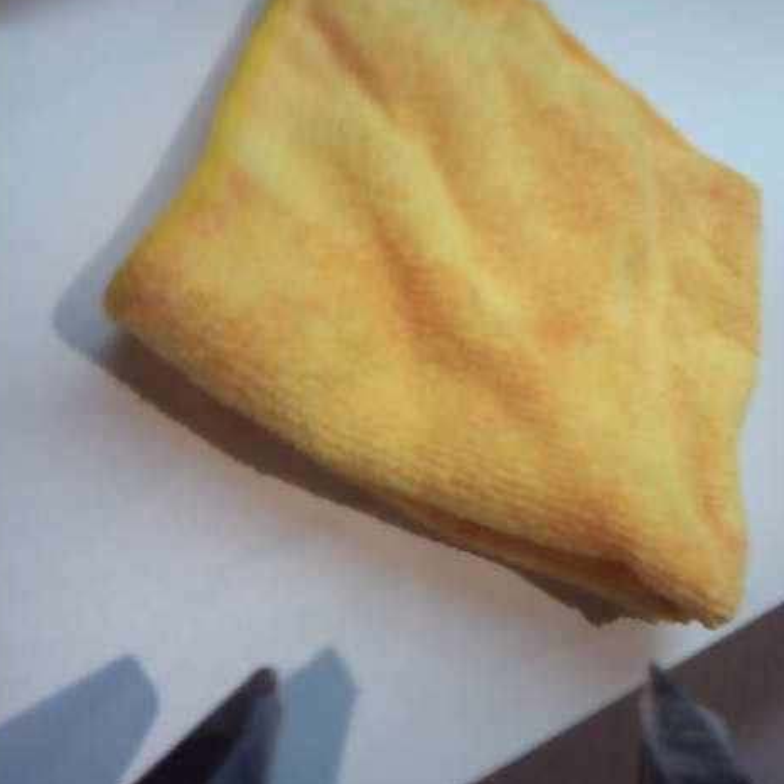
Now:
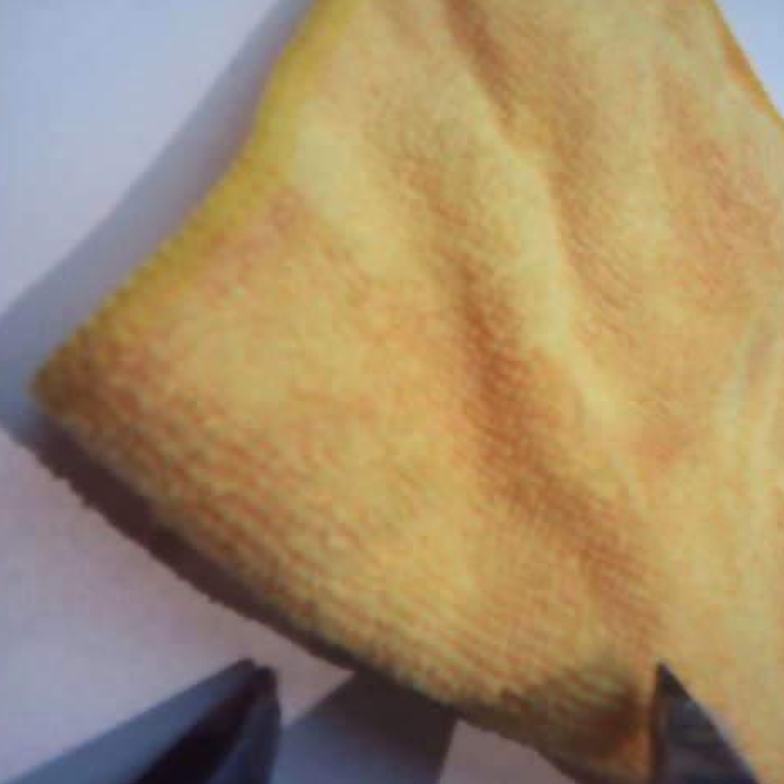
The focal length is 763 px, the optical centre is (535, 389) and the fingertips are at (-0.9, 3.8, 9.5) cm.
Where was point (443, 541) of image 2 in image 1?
[389, 388]
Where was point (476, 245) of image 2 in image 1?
[379, 196]
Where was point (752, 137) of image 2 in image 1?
[592, 98]
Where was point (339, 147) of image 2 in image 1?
[271, 144]
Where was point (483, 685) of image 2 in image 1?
[436, 477]
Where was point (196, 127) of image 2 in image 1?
[176, 152]
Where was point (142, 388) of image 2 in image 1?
[168, 286]
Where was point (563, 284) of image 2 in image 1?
[453, 220]
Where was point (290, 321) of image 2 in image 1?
[256, 251]
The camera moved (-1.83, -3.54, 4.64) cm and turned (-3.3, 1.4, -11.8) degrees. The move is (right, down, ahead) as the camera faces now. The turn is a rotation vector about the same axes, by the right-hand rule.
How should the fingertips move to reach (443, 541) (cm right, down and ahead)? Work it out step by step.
Match in image 1: (389, 388)
Lens distortion: small
Corrected for the turn = (389, 388) rotated by (3.3, -1.4, 11.8) degrees = (377, 312)
Disparity in y = 312 - 541 = -229 px
Pixels from centre = 312 - 389 = -77 px
Depth = (focal length * move down - pixels from centre * move ahead) / disparity = (763 * (-3.54) - (-77) * 4.64) / (-229) = (-2701.02 - (-357.28)) / (-229) = -2343.74 / (-229) = 10.2 cm
Right of the camera = (x - centre x) * depth / focal length = (443 - 535) * 10.2 / 763 = -1.2 cm
Down from the camera = (y - centre y) * depth / focal length = (541 - 389) * 10.2 / 763 = 2.0 cm
From the fingertips = (right, down, depth) - fingertips = (-1.2, 2.0, 10.2) - (-0.9, 3.8, 9.5) = (-0.3, -1.8, 0.7) cm
Would the fingertips close on that exact spot? maybe
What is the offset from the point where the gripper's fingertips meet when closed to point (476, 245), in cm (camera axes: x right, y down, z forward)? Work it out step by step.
Match in image 1: (379, 196)
Lens distortion: small
Corrected for the turn = (379, 196) rotated by (3.3, -1.4, 11.8) degrees = (405, 117)
Disparity in y = 117 - 245 = -128 px
Pixels from centre = 117 - 389 = -272 px
Depth = (focal length * move down - pixels from centre * move ahead) / disparity = (763 * (-3.54) - (-272) * 4.64) / (-128) = (-2701.02 - (-1262.08)) / (-128) = -1438.94 / (-128) = 11.2 cm
Right of the camera = (x - centre x) * depth / focal length = (476 - 535) * 11.2 / 763 = -0.9 cm
Down from the camera = (y - centre y) * depth / focal length = (245 - 389) * 11.2 / 763 = -2.1 cm
From the fingertips = (right, down, depth) - fingertips = (-0.9, -2.1, 11.2) - (-0.9, 3.8, 9.5) = (0.0, -5.9, 1.7) cm
Would the fingertips close on that exact spot? no
